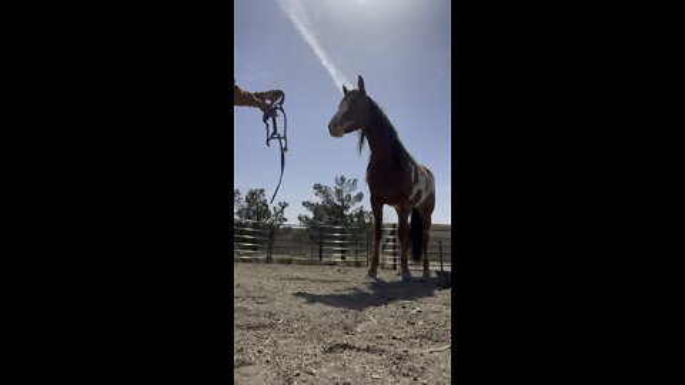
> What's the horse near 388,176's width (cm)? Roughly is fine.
roughly 57 cm
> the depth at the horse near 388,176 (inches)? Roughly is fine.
roughly 177 in
